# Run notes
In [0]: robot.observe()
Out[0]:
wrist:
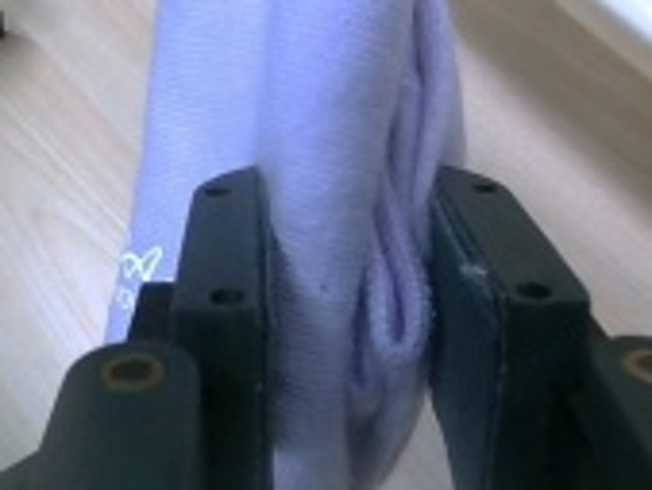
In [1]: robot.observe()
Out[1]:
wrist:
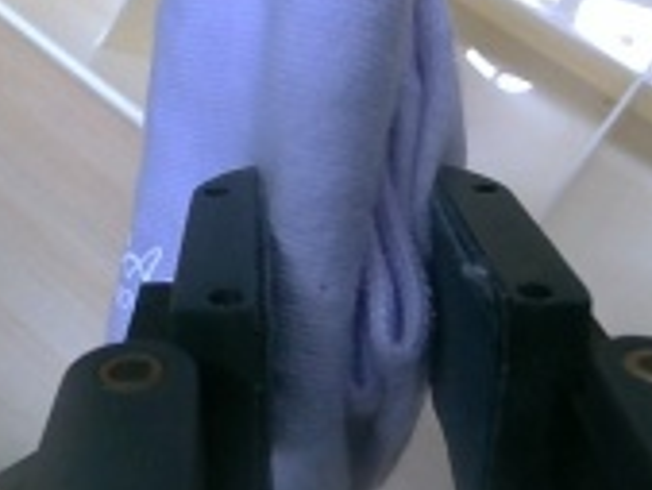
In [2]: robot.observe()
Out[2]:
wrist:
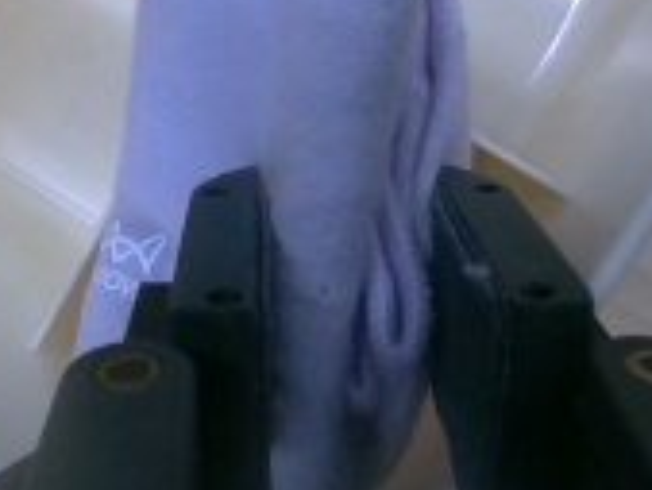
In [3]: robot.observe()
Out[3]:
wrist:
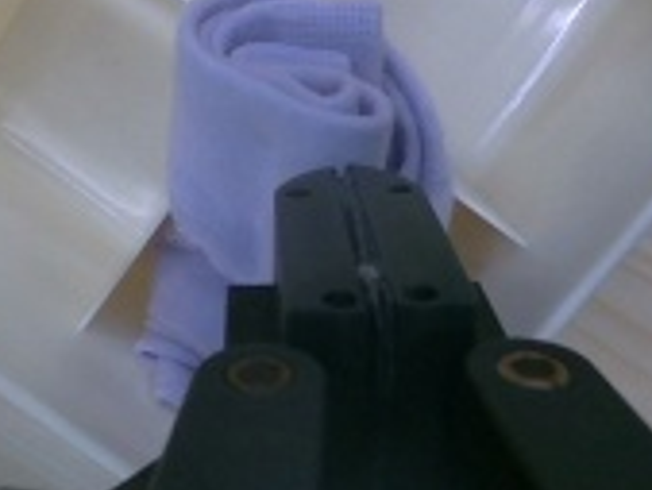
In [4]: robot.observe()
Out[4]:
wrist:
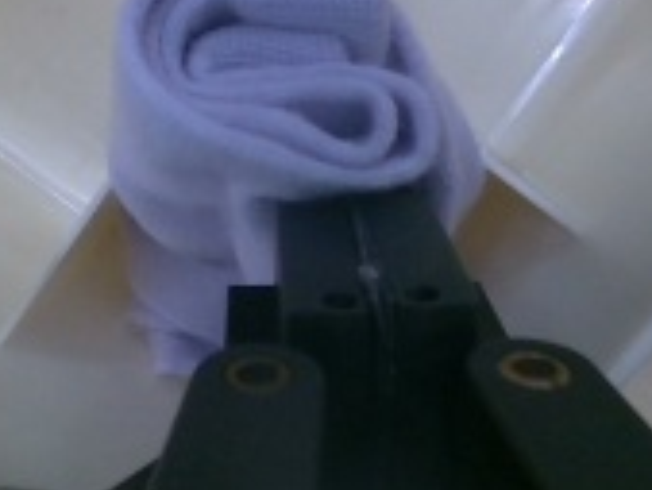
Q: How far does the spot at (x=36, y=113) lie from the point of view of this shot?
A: That's 16.1 centimeters.
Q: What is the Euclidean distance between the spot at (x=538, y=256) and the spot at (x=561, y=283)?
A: My estimate is 0.9 centimeters.
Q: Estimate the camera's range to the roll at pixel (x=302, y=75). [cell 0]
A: It's roughly 8.5 centimeters from the lens.
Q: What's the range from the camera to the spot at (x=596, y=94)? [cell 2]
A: About 14.4 centimeters from the camera.
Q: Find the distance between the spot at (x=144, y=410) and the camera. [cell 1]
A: 6.5 centimeters, roughly.
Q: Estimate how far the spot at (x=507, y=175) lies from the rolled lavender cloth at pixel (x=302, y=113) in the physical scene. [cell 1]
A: Somewhere around 15.2 centimeters.
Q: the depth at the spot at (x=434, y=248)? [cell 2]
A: About 9.6 centimeters.
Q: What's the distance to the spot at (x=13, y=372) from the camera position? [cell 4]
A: Maybe 11.7 centimeters.
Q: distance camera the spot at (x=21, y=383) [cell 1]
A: 28.0 centimeters, roughly.
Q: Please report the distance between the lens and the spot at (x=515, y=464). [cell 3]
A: Maybe 6.5 centimeters.
